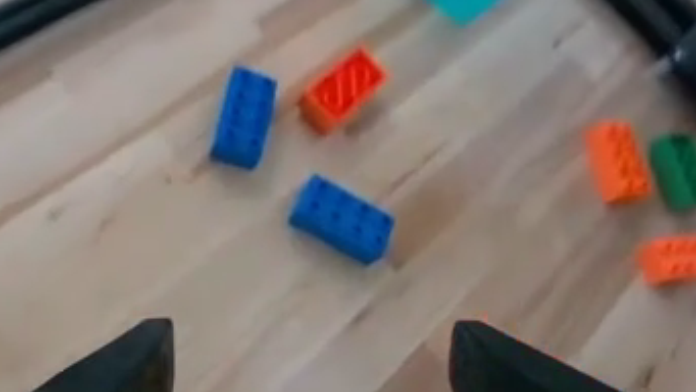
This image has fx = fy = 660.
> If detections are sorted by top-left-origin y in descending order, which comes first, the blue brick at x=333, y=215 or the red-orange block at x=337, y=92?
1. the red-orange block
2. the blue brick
2
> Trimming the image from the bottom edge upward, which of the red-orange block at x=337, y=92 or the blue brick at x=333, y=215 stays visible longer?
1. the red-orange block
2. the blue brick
1
